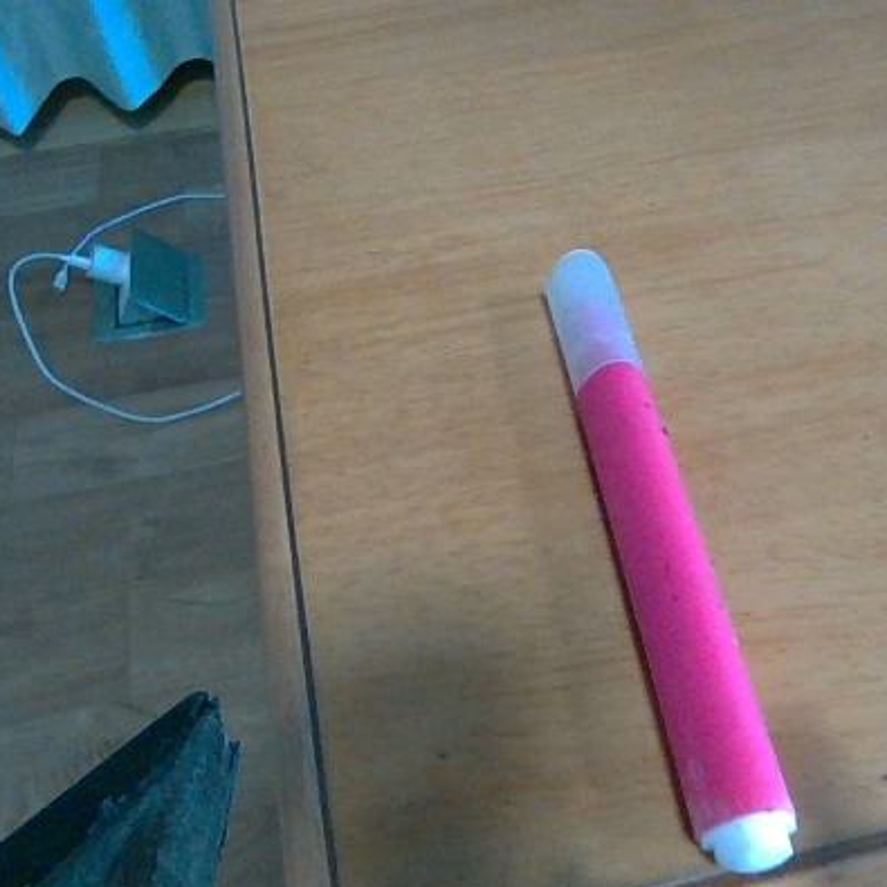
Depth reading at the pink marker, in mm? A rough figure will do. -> 150 mm
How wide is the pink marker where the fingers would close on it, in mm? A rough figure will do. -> 16 mm
